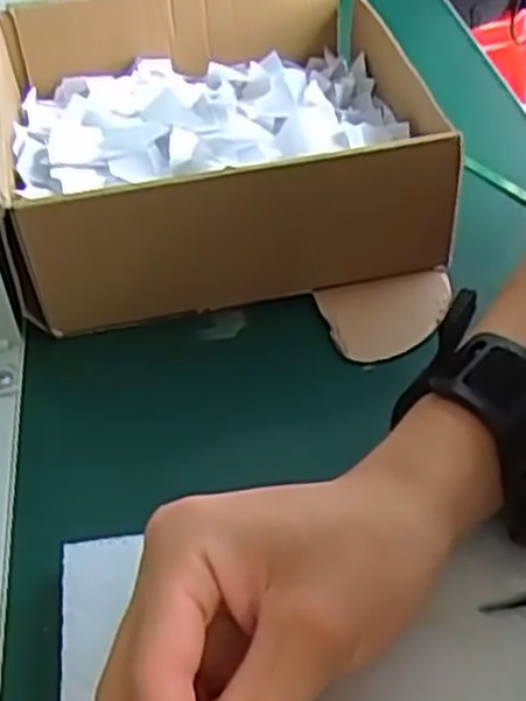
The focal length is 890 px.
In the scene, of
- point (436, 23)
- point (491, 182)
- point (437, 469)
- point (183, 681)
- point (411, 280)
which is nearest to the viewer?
point (183, 681)

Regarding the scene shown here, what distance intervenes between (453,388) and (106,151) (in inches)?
8.44

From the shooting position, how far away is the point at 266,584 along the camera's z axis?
231mm

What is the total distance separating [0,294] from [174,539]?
0.199 metres

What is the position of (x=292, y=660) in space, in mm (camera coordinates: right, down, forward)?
(7, 78, 218)

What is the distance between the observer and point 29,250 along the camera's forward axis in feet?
1.251

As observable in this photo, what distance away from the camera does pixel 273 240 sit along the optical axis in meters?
0.400

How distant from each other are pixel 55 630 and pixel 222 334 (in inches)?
6.46

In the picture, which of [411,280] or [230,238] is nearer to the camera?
[230,238]

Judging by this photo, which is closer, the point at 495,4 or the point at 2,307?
the point at 2,307

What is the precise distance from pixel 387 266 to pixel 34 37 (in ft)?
0.810

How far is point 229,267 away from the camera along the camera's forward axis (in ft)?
1.332

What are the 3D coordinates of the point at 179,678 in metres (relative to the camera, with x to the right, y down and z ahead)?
(-0.021, 0.082, 0.217)

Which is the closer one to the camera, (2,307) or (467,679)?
(467,679)

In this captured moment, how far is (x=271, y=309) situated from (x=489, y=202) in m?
0.150

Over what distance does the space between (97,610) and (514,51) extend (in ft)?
4.293

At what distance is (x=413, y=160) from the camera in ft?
1.278

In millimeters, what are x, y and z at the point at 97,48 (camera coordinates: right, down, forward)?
(-96, -175, 538)

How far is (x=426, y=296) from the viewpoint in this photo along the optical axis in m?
0.429

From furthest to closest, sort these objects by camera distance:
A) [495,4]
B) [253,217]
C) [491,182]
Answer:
1. [495,4]
2. [491,182]
3. [253,217]

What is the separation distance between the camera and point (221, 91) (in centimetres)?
51.7

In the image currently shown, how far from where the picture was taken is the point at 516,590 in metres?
0.299

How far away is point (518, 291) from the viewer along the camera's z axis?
34.5 centimetres
